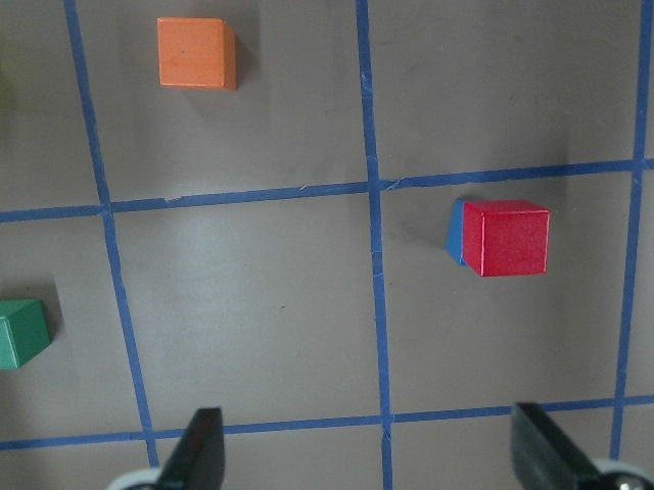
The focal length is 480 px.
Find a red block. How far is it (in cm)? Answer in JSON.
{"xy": [505, 232], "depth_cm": 34.1}
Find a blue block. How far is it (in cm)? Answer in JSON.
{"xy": [455, 235], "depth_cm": 41.6}
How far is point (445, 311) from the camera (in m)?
0.458
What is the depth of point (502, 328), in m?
0.461
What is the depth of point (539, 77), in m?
0.406
